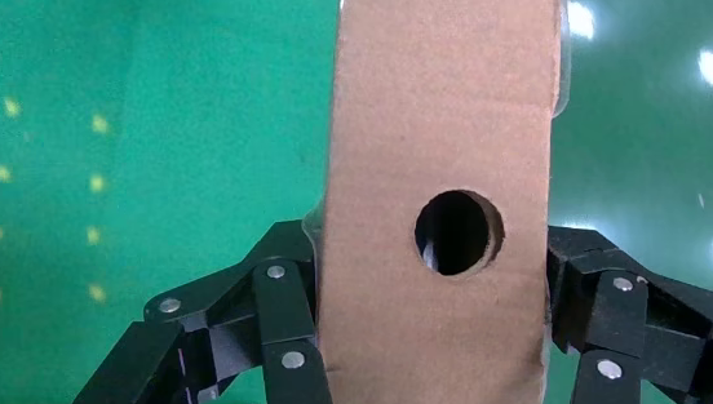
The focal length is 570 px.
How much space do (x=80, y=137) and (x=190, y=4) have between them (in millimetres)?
177

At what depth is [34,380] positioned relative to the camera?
49.3cm

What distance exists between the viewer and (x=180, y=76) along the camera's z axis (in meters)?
0.575

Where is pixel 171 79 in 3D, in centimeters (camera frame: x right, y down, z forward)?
(-18.4, -12.3, 57.1)

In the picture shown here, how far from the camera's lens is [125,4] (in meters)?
0.567

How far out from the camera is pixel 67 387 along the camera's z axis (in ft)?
1.653

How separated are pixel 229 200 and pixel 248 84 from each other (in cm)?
12.6

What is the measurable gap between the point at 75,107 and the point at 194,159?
11.5 cm

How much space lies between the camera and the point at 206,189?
1.859 feet

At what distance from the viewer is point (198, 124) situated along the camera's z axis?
0.573m

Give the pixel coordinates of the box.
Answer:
[444, 94]

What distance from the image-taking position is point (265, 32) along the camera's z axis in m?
0.612

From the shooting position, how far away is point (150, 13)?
57.5cm

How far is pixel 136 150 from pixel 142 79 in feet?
0.235

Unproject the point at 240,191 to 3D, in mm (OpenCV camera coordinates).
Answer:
(-116, -11, 579)
